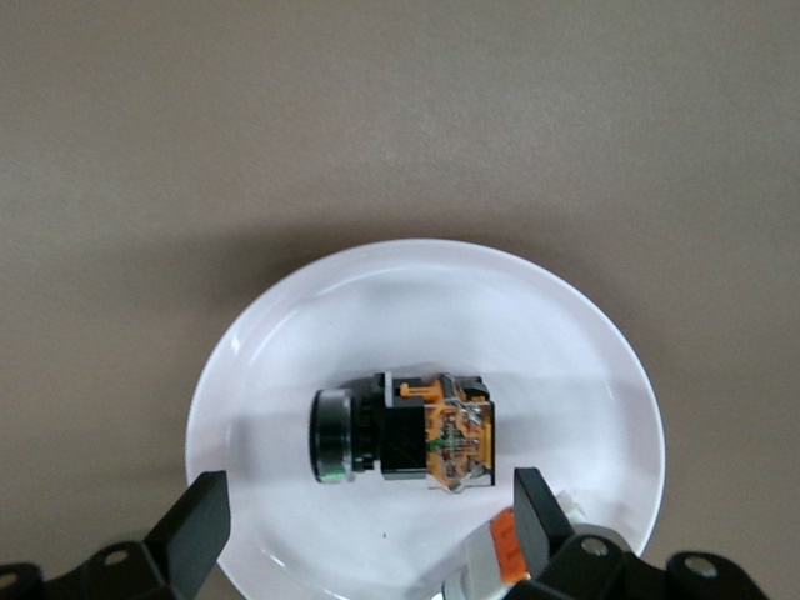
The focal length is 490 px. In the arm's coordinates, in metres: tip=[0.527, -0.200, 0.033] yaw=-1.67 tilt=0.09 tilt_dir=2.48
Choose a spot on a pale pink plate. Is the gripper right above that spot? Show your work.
Pale pink plate: pixel (500, 300)
Where the gripper would land: (374, 458)
Gap right in the picture ≈ 0.047 m
Gap up in the picture ≈ 0.054 m
Picture right, in the arm's axes = (cos(yaw), sin(yaw)) = (cos(-1.67), sin(-1.67)) = (-0.099, -0.995)
Picture up, in the arm's axes = (-sin(yaw), cos(yaw)) = (0.995, -0.099)
Move = gap right * picture right + gap up * picture up = 0.047 * (-0.099, -0.995) + 0.054 * (0.995, -0.099) = (0.049, -0.052) m
Target = tip + move = (0.527, -0.200) + (0.049, -0.052) = (0.576, -0.252) m
Length of the move = sqrt(0.049^2 + (-0.052)^2) = 0.071 m
Lined up (within 0.02 m)? 0.071 >= 0.02, so no
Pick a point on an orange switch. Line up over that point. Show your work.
Orange switch: pixel (401, 431)
Where the gripper would land: (374, 458)
Gap right in the picture ≈ 0.009 m
Gap up in the picture ≈ 0.010 m
Picture right, in the arm's axes = (cos(yaw), sin(yaw)) = (cos(-1.67), sin(-1.67)) = (-0.099, -0.995)
Picture up, in the arm's axes = (-sin(yaw), cos(yaw)) = (0.995, -0.099)
Move = gap right * picture right + gap up * picture up = 0.009 * (-0.099, -0.995) + 0.010 * (0.995, -0.099) = (0.009, -0.010) m
Target = tip + move = (0.527, -0.200) + (0.009, -0.010) = (0.536, -0.210) m
Length of the move = sqrt(0.009^2 + (-0.010)^2) = 0.013 m
Lined up already (within 0.02 m)? 0.013 < 0.02, so yes
